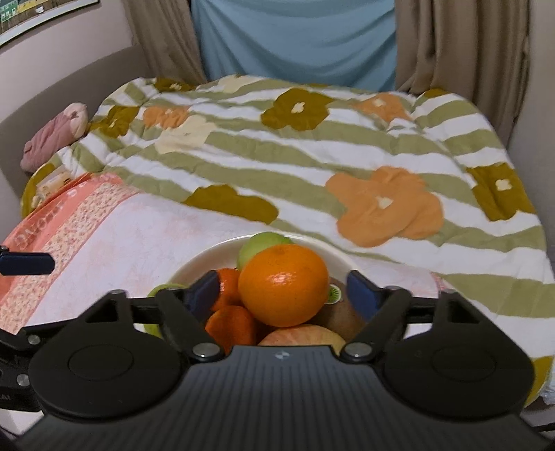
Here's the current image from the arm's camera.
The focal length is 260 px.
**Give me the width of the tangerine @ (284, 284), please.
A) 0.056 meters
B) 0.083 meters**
A

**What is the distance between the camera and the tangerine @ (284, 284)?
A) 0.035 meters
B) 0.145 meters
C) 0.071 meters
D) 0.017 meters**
B

